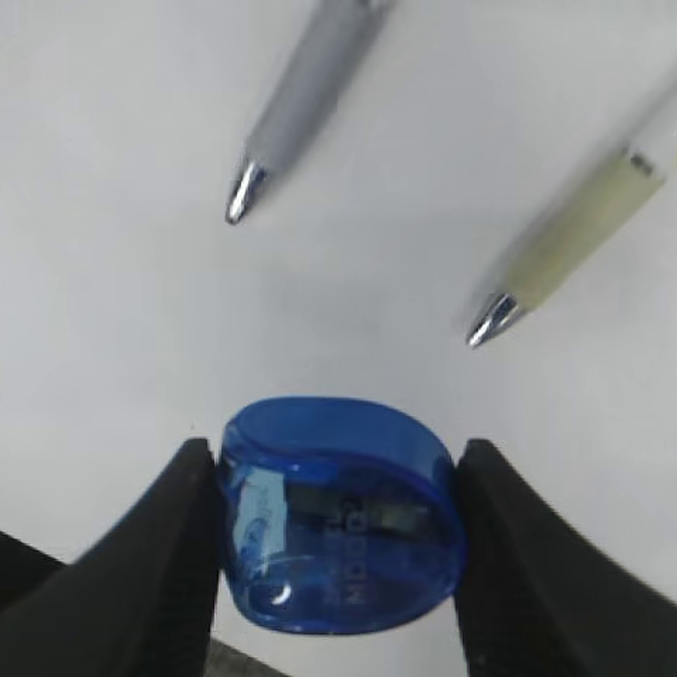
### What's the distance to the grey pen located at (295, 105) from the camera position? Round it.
0.15 m

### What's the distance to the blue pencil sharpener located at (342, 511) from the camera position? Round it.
0.10 m

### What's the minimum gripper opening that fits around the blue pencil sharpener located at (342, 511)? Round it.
0.04 m

